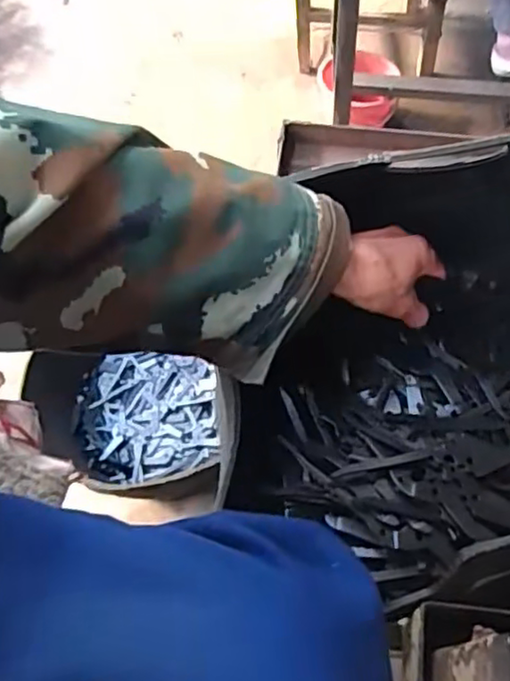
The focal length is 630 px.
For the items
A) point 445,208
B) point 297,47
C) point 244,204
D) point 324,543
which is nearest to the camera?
point 324,543

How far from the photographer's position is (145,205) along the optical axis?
1.138 ft

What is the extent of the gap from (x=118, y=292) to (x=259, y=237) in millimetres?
89

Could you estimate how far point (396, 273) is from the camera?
47.0 centimetres

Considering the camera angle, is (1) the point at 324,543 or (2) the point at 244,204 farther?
(2) the point at 244,204

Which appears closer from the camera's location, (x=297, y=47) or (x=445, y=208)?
(x=445, y=208)

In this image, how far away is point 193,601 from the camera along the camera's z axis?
252 mm

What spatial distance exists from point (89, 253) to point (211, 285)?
0.076m

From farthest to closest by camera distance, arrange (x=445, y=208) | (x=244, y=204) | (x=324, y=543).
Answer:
1. (x=445, y=208)
2. (x=244, y=204)
3. (x=324, y=543)

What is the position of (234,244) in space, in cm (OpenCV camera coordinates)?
(-1.0, -5.9, 38.4)

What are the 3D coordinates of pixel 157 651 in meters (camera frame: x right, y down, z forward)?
(-0.032, 0.108, 0.242)

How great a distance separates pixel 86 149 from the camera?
12.67 inches

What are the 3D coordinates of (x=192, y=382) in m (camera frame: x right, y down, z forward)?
(-0.114, 0.075, 1.266)

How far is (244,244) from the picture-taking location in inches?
15.24

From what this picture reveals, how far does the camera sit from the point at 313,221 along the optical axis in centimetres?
41.9

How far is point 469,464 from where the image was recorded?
0.467 m

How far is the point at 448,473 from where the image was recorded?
46.5cm

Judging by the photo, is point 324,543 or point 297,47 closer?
point 324,543

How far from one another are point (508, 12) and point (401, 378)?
137.6cm

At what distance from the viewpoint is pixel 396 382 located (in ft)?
1.761

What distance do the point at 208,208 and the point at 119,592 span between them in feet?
0.681

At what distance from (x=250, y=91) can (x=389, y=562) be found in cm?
181.7

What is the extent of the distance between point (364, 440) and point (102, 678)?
291 millimetres
